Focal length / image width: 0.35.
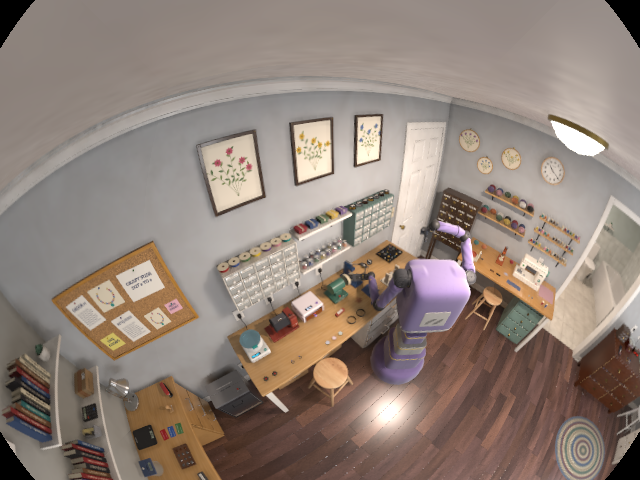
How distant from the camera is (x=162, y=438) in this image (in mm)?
845

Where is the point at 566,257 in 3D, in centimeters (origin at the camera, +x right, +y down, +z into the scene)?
(287.5, 20.4, 146.8)

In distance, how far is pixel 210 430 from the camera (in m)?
1.263

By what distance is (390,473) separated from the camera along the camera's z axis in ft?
3.709

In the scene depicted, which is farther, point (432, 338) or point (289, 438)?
point (432, 338)

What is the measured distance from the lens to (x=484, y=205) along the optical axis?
2.217 meters

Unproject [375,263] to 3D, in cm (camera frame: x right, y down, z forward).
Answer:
(53.4, 22.6, 211.2)

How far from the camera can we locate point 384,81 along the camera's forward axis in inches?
48.08

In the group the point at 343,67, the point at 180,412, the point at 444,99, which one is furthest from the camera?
the point at 444,99

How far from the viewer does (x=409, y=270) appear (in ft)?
4.481

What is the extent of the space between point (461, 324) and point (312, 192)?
8.157 feet

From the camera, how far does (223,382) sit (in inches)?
59.43

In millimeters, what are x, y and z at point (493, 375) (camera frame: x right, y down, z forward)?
(1992, 1555, 1696)

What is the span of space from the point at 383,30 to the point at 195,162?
0.943m

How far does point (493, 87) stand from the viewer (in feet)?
1.525

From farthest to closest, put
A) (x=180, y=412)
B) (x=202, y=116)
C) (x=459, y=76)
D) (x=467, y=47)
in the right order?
(x=180, y=412), (x=202, y=116), (x=459, y=76), (x=467, y=47)

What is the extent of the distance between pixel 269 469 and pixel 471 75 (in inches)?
108.50

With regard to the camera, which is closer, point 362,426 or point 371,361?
point 362,426

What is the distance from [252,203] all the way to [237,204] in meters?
0.094

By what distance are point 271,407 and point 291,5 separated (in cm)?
250.3

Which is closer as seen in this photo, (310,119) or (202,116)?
(202,116)

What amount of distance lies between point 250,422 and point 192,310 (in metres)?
1.386

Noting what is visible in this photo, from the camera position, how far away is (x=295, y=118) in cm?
108.9
